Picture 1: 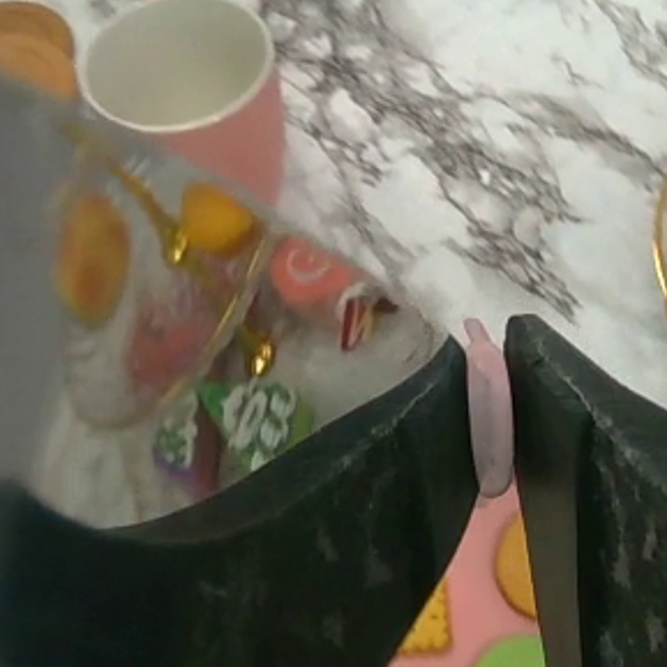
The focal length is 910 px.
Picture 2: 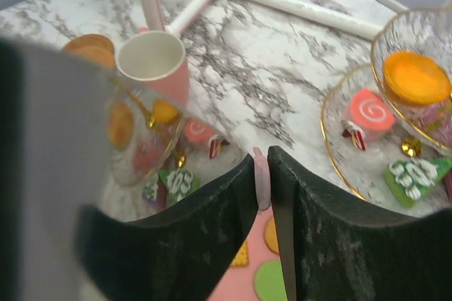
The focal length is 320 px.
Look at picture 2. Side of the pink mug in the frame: left.
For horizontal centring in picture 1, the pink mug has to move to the right.
